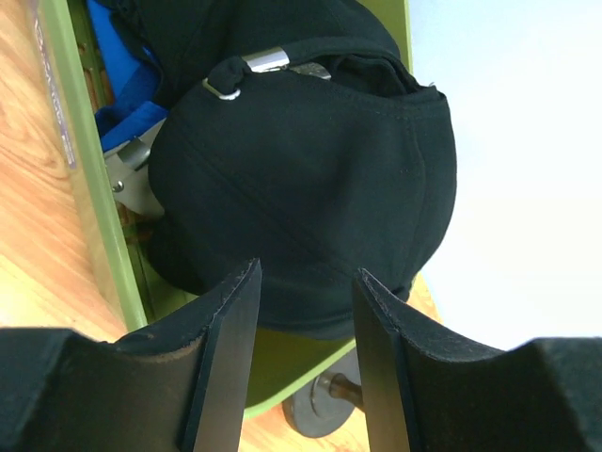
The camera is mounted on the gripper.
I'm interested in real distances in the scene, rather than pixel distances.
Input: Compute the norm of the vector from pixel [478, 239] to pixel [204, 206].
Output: My estimate is 53 centimeters.
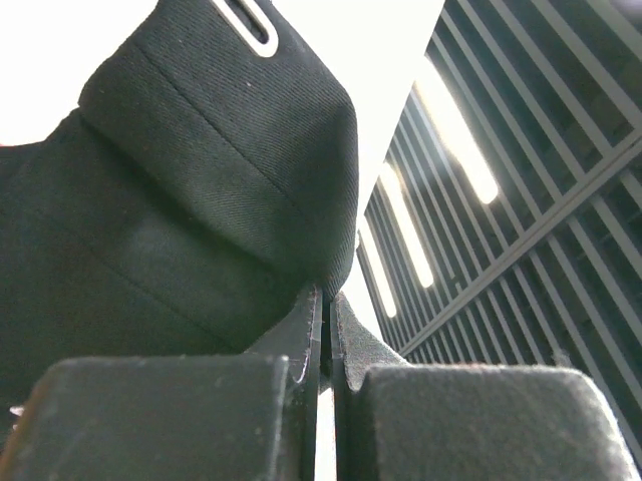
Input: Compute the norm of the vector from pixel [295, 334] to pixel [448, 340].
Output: My estimate is 306 centimeters.
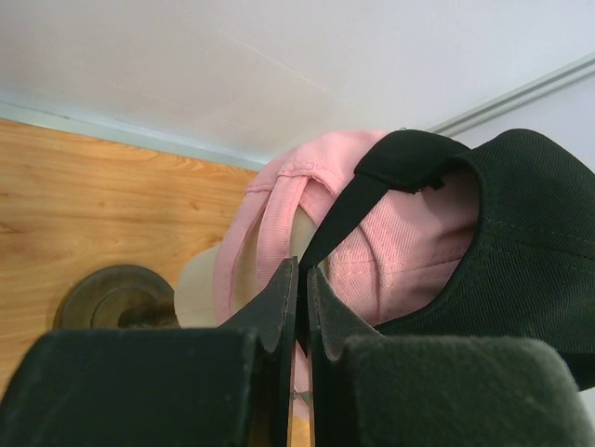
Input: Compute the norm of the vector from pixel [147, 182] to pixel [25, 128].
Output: My estimate is 16 centimeters.
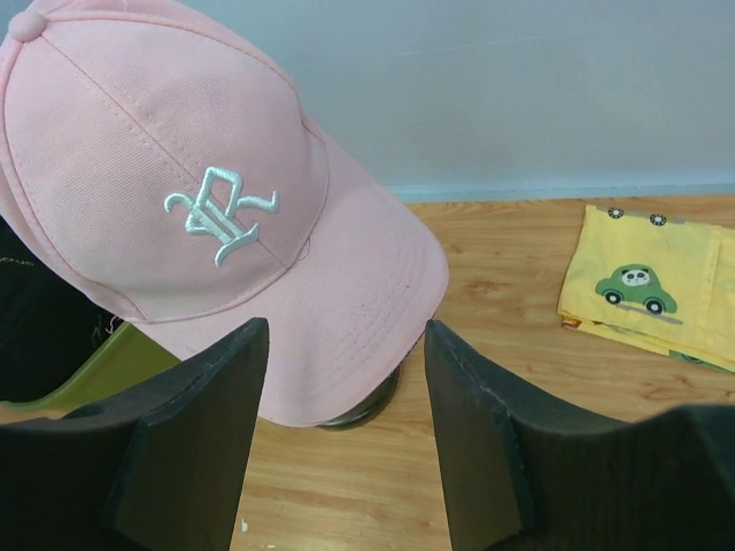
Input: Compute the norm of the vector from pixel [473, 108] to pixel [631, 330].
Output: My estimate is 33 centimeters.
